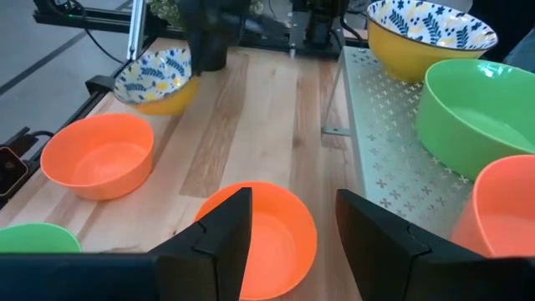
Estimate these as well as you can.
In the pointing direction, the distance still to close between the jaws and the orange bowl at pixel (260, 226) is 0.16m.
For the TCP to aim directly at the orange bowl at pixel (260, 226), the required in-plane correction is 0.02m left and 0.13m down.
